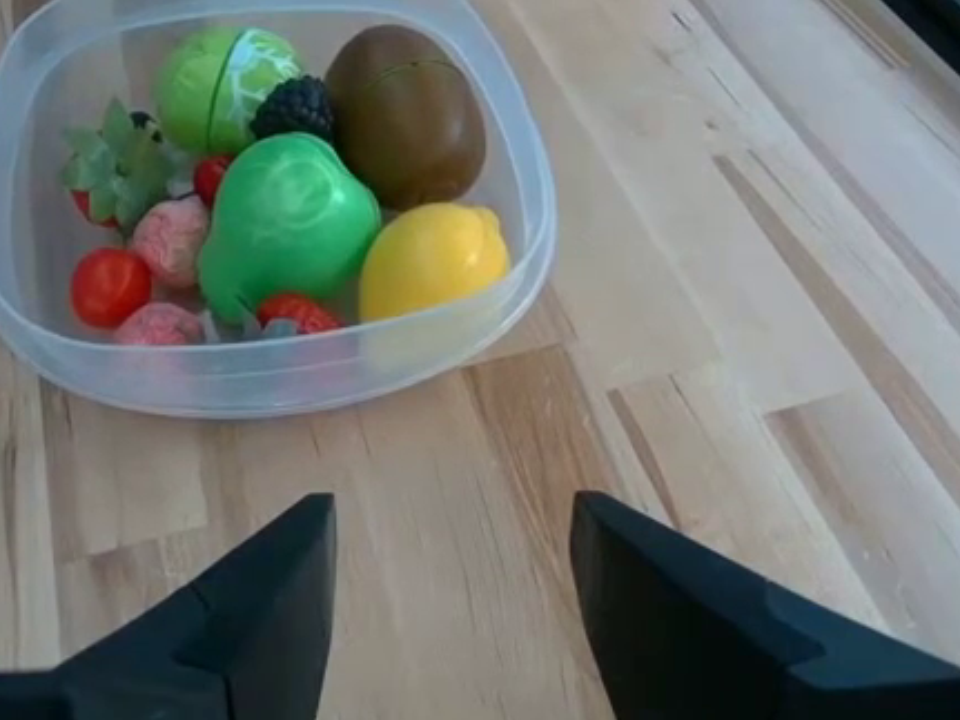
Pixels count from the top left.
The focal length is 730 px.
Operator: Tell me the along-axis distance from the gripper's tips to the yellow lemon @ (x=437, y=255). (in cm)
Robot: 11 centimeters
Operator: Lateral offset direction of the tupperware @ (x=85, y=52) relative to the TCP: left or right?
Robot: left
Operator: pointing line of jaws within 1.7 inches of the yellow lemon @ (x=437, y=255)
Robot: yes
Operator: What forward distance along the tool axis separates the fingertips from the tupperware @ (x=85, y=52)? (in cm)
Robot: 18 centimeters
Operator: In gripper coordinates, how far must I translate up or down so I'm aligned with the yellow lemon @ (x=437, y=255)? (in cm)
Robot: up: 2 centimeters
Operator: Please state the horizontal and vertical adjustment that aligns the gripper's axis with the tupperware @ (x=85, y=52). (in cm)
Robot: left: 12 centimeters, up: 8 centimeters
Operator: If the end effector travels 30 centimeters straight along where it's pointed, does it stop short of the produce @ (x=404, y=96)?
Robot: no
